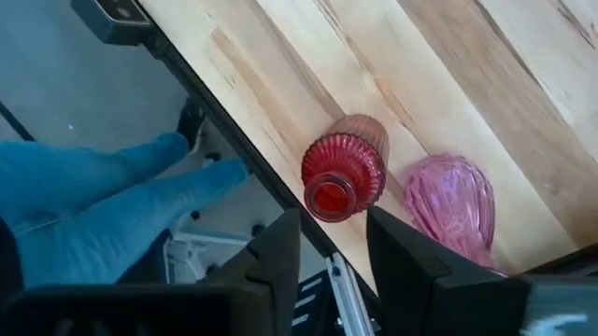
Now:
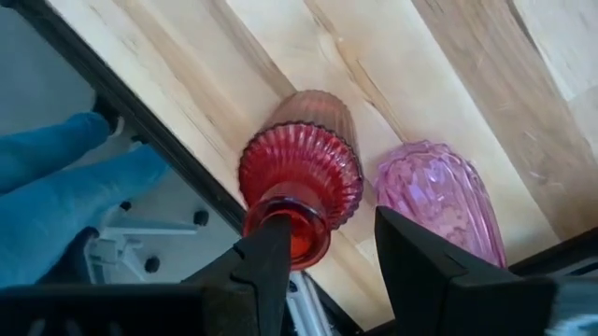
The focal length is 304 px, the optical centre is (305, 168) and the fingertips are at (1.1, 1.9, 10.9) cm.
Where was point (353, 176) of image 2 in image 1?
[378, 171]
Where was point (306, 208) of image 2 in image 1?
[345, 182]
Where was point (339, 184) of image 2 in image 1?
[368, 175]
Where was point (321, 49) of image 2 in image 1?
[365, 84]
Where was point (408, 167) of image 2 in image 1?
[429, 173]
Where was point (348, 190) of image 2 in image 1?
[374, 180]
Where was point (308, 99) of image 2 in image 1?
[353, 120]
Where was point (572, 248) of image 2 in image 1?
[588, 254]
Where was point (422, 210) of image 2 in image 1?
[438, 209]
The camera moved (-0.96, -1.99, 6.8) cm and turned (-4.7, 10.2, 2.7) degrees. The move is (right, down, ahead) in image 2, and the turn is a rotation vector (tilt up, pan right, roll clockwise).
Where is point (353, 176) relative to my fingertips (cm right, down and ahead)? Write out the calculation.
Match in image 1: (378, 171)
Lens distortion: small
Corrected for the turn = (378, 171) rotated by (4.7, -10.2, -2.7) degrees = (322, 144)
Disparity in y = 144 - 176 = -32 px
Pixels from centre = 144 - 168 = -24 px
Depth = (focal length * move down - pixels from centre * move ahead) / disparity = (304 * (-1.99) - (-24) * 6.8) / (-32) = (-604.96 - (-163.2)) / (-32) = -441.76 / (-32) = 13.8 cm
Right of the camera = (x - centre x) * depth / focal length = (353 - 305) * 13.8 / 304 = 2.2 cm
Down from the camera = (y - centre y) * depth / focal length = (176 - 168) * 13.8 / 304 = 0.4 cm
From the fingertips = (right, down, depth) - fingertips = (2.2, 0.4, 13.8) - (1.1, 1.9, 10.9) = (1.1, -1.5, 2.9) cm
Between the fingers? no
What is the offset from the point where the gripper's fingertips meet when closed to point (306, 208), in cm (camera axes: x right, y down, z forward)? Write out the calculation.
Match in image 1: (345, 182)
Lens distortion: small
Corrected for the turn = (345, 182) rotated by (4.7, -10.2, -2.7) degrees = (291, 156)
Disparity in y = 156 - 208 = -52 px
Pixels from centre = 156 - 168 = -12 px
Depth = (focal length * move down - pixels from centre * move ahead) / disparity = (304 * (-1.99) - (-12) * 6.8) / (-52) = (-604.96 - (-81.6)) / (-52) = -523.36 / (-52) = 10.1 cm
Right of the camera = (x - centre x) * depth / focal length = (306 - 305) * 10.1 / 304 = 0.0 cm
Down from the camera = (y - centre y) * depth / focal length = (208 - 168) * 10.1 / 304 = 1.3 cm
From the fingertips = (right, down, depth) - fingertips = (0.0, 1.3, 10.1) - (1.1, 1.9, 10.9) = (-1.1, -0.6, -0.8) cm
Between the fingers? yes
